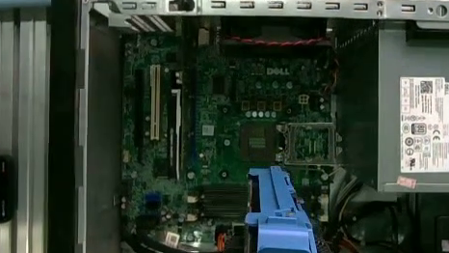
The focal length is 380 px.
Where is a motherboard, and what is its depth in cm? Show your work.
Location: (211, 113)
Endpoints: (123, 137), (338, 140)
Apparent span = √((338 − 123)² + (140 − 137)²) = 215 px
Actual span ≈ 24.7 cm
Depth = focal length × actual span ÷ apparent span = 380 × 24.7 ÷ 215 = 43.7 cm
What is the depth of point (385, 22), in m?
0.308
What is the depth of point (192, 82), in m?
0.421
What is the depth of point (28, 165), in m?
0.458
